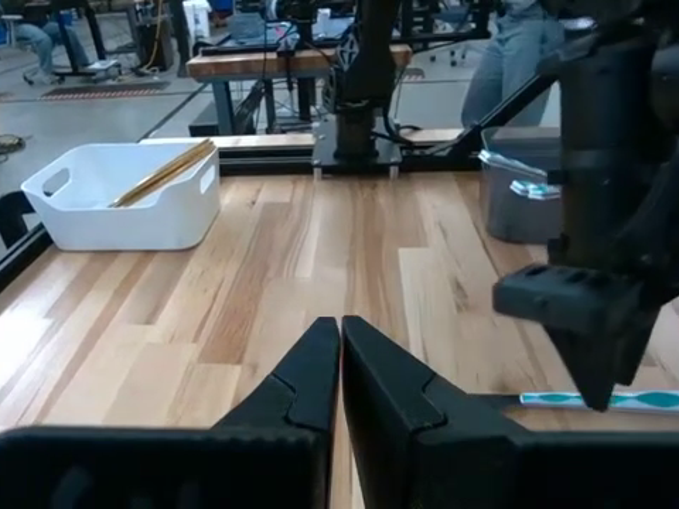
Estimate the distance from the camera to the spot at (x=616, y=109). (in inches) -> I'd estimate 9.5 inches.
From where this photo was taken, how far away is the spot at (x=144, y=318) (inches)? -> I'd say 16.0 inches.
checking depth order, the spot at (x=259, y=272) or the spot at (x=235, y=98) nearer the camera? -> Going with the spot at (x=259, y=272).
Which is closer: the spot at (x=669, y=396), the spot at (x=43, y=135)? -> It looks like the spot at (x=669, y=396) is nearer.
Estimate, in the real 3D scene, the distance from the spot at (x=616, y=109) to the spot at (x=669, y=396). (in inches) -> 8.2 inches
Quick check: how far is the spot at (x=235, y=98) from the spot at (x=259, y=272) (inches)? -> Approximately 60.6 inches.
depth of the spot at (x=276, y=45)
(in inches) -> I'd estimate 65.6 inches.
